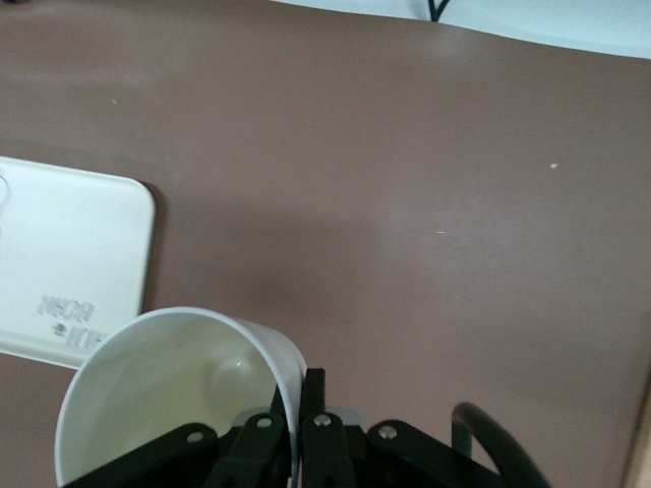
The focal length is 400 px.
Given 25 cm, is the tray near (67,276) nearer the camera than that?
No
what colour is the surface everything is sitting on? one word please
brown
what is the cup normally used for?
holding drinks
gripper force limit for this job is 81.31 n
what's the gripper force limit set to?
the gripper force limit is 81.31 n.
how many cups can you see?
just one cup
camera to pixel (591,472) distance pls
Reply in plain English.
Pixel (591,472) lies at roughly 38.6 cm from the camera.
